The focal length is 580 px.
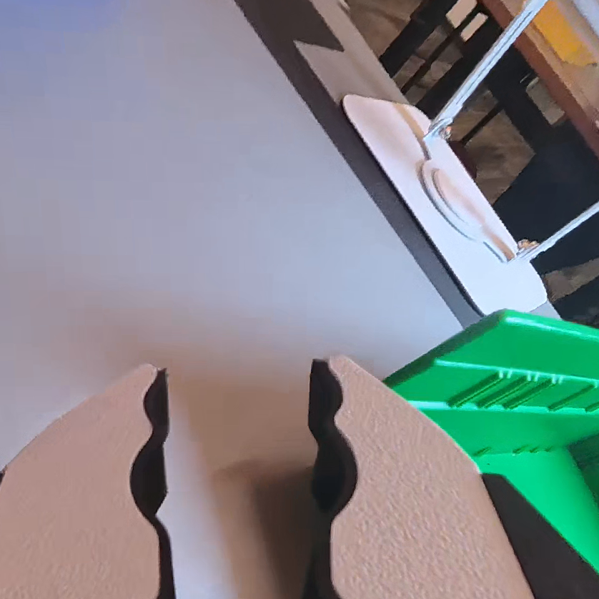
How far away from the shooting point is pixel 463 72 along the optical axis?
201.1cm

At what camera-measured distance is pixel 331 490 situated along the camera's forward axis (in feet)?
0.329

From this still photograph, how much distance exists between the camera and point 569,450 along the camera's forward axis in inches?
16.52

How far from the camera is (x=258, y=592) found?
189 mm

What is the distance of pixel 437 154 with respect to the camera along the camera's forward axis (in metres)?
0.575

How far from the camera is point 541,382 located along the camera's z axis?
0.263 meters

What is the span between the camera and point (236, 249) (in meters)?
0.301
